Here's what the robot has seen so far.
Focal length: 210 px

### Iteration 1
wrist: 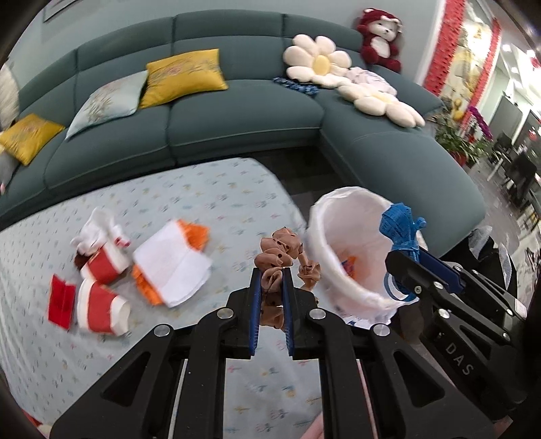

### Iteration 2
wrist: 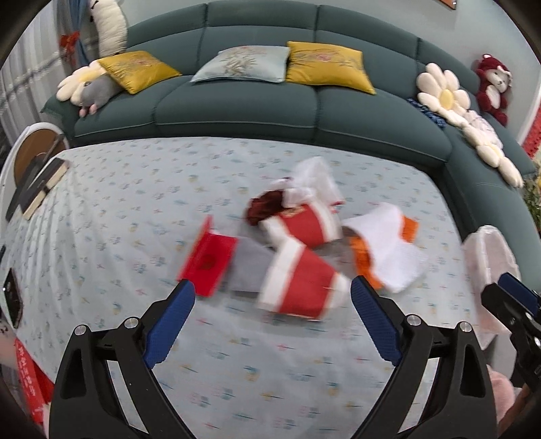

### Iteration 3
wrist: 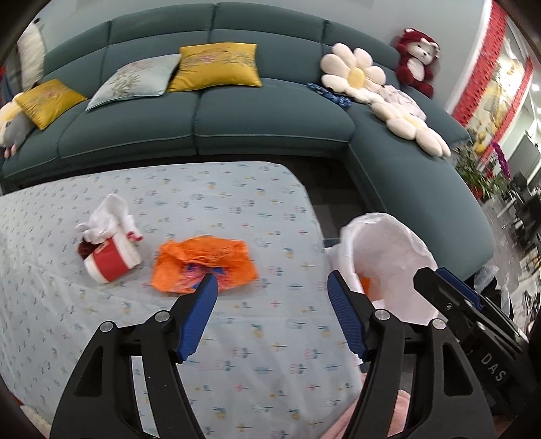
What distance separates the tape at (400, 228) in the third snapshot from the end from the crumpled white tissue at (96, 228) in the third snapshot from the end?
It's about 40.9 centimetres.
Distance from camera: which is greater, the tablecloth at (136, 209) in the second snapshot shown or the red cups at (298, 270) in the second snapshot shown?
That's the tablecloth.

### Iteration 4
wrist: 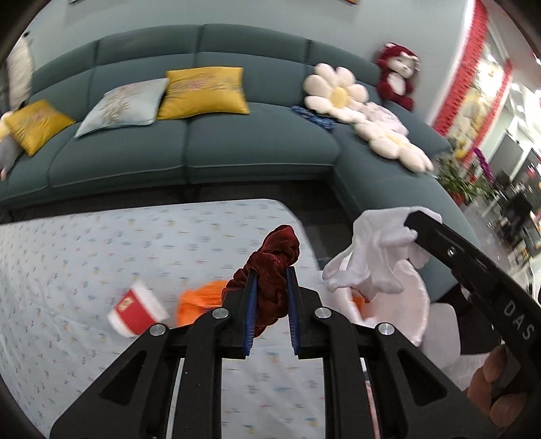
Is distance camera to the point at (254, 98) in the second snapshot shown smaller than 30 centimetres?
No.
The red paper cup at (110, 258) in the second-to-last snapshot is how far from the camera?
Somewhere near 23.4 centimetres.
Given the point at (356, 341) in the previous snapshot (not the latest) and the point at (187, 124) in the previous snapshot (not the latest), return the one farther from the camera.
The point at (187, 124) in the previous snapshot (not the latest) sits farther back.
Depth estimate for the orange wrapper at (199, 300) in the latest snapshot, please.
Roughly 29.4 centimetres.
